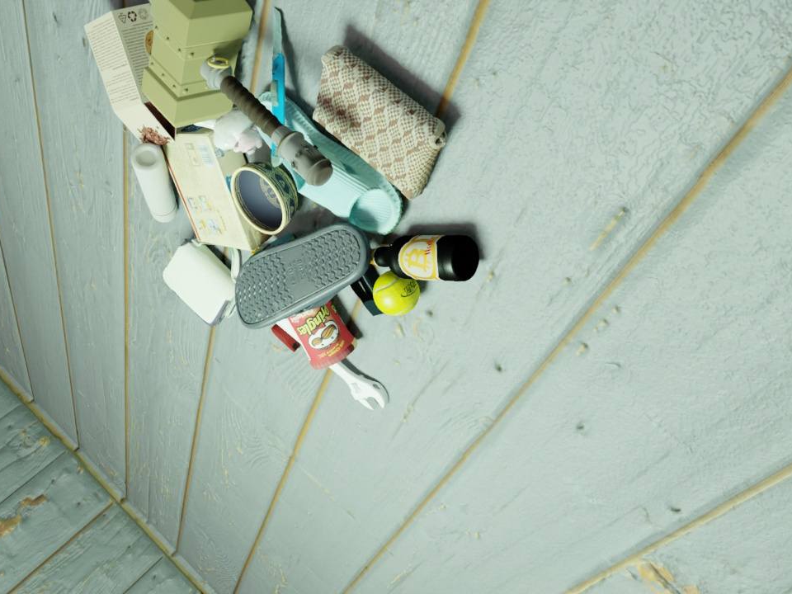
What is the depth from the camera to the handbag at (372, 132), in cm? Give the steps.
Edge pixels: (320, 78), (434, 166)
Actual span parallel to the image plane ~ 17.8 cm
Span in the image = sqrt((434 - 320)**2 + (166 - 78)**2) = 144 px
Focal length ~ 760 px
Depth = focal length * actual span / span in the image = 760 * 17.8 / 144 = 93.9 cm
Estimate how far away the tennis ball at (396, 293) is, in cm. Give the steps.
Edge pixels: (372, 293), (420, 293)
Actual span parallel to the image plane ~ 6.8 cm
Span in the image = 420 - 372 = 48 px
Depth = focal length * actual span / span in the image = 760 * 6.8 / 48 = 107.7 cm
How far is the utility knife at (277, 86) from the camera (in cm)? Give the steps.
Edge pixels: (278, 8), (277, 166)
Actual span parallel to the image plane ~ 21.1 cm
Span in the image = sqrt((278 - 277)**2 + (166 - 8)**2) = 158 px
Depth = focal length * actual span / span in the image = 760 * 21.1 / 158 = 101.5 cm
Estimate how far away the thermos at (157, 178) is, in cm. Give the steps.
Edge pixels: (143, 143), (166, 222)
Actual span parallel to the image plane ~ 14.6 cm
Span in the image = sqrt((166 - 143)**2 + (222 - 143)**2) = 82 px
Depth = focal length * actual span / span in the image = 760 * 14.6 / 82 = 135.3 cm
